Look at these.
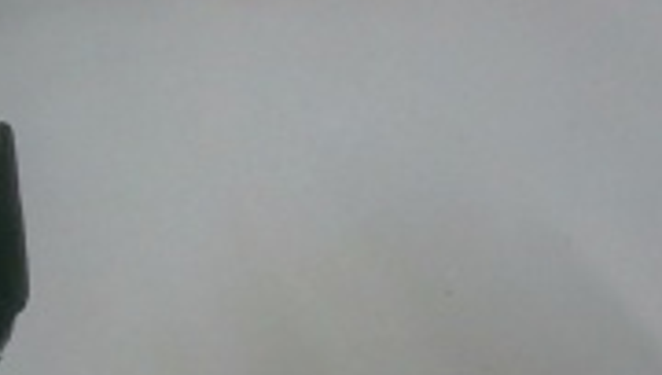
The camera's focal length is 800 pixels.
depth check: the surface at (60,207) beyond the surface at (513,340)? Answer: yes
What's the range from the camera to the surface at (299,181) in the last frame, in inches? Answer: That's 11.8 inches.
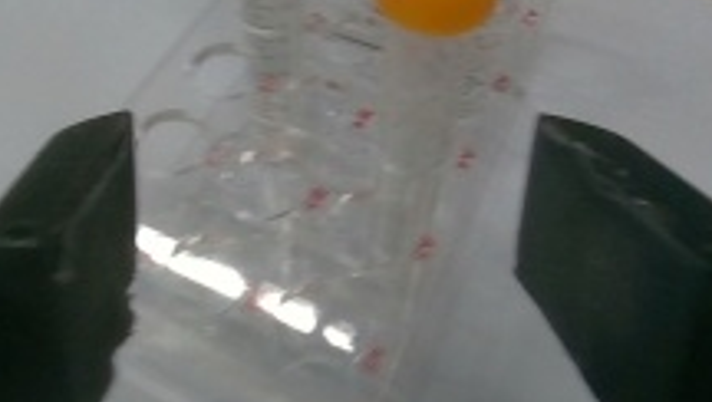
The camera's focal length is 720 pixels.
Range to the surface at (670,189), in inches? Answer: About 3.3 inches from the camera.
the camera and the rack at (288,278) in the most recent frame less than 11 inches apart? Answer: yes
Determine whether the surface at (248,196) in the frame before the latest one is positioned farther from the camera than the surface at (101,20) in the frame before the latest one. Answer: no
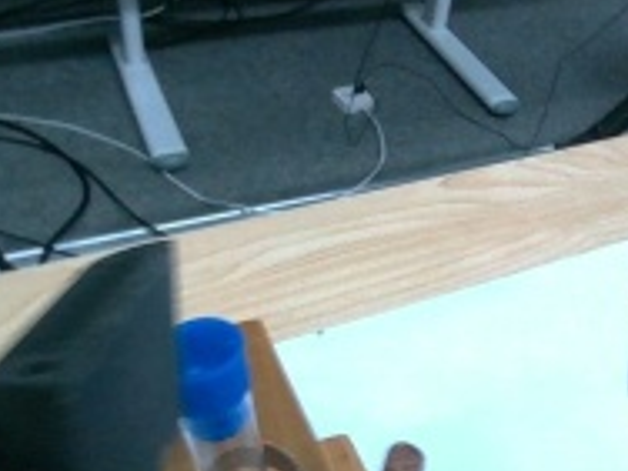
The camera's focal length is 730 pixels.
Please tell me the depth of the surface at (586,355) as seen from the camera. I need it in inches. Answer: About 11.7 inches.
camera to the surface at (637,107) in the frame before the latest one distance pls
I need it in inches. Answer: Its depth is about 10.3 inches.
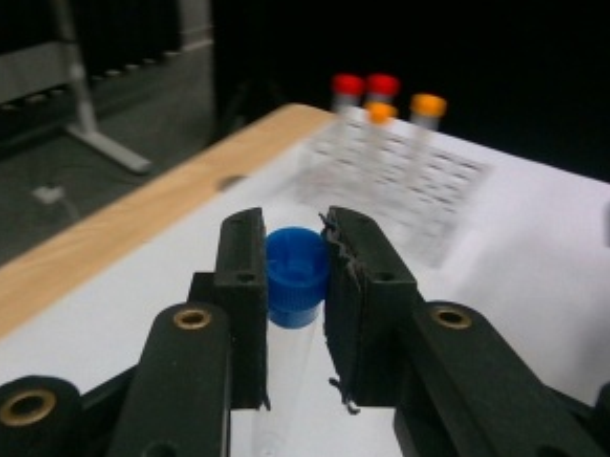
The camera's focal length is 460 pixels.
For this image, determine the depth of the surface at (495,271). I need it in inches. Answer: The surface at (495,271) sits about 17.0 inches away.
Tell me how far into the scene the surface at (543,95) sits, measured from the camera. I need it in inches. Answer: Its depth is about 39.6 inches.
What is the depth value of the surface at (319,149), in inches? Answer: The camera is 17.4 inches from the surface at (319,149).
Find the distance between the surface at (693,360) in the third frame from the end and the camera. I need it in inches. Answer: Around 3.0 inches.
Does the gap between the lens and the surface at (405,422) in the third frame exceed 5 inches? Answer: yes
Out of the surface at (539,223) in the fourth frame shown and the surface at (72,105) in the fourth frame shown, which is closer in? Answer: It's the surface at (539,223) in the fourth frame shown.
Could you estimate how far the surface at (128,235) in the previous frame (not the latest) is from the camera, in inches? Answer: Roughly 49.2 inches.
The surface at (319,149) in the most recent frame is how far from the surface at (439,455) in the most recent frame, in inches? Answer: Best guess: 15.3 inches.
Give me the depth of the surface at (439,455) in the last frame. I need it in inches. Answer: It's 2.7 inches away.
